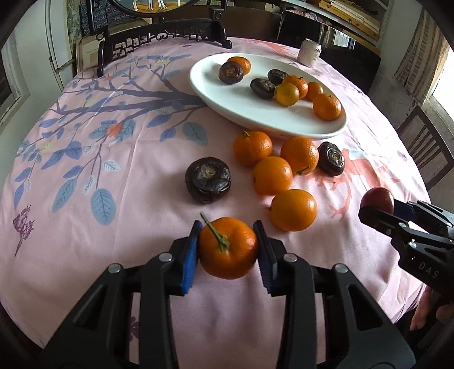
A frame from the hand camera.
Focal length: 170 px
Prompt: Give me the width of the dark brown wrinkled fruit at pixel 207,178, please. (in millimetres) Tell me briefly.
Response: Somewhere near 38 millimeters.

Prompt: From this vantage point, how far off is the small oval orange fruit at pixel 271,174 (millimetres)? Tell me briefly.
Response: 140 millimeters.

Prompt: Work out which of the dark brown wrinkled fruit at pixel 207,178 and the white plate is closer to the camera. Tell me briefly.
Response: Looks like the dark brown wrinkled fruit.

